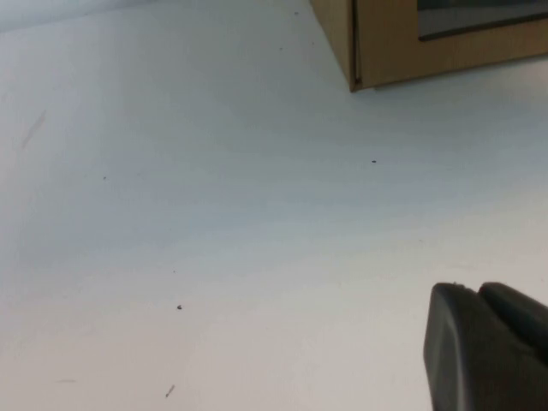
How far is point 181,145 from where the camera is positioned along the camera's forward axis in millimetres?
412

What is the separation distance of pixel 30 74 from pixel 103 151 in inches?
8.12

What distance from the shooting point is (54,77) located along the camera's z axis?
0.542 metres

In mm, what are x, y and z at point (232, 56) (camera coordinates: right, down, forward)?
(-36, -156, 521)

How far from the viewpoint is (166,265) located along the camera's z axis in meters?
0.316

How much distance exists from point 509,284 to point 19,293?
0.918ft

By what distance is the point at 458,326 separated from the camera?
9.2 cm

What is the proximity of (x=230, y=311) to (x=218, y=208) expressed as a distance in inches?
3.42

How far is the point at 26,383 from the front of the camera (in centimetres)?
26.9

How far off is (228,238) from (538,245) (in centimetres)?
17.8

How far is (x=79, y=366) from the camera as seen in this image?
272mm

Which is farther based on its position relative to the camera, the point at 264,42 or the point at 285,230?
the point at 264,42

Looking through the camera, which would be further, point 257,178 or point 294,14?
point 294,14

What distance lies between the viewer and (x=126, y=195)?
1.223 feet

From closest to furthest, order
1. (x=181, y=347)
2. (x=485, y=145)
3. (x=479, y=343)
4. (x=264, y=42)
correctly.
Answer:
1. (x=479, y=343)
2. (x=181, y=347)
3. (x=485, y=145)
4. (x=264, y=42)

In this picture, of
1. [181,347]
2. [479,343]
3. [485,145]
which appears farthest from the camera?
[485,145]

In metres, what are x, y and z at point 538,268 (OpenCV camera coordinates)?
(0.142, 0.030, 0.276)

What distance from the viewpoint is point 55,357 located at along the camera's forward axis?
278 mm

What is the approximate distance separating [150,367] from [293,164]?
0.574ft

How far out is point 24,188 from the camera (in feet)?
1.304

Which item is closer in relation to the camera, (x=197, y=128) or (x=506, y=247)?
(x=506, y=247)

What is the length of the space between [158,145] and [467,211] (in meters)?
0.238

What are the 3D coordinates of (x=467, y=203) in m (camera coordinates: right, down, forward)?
(0.121, -0.006, 0.320)
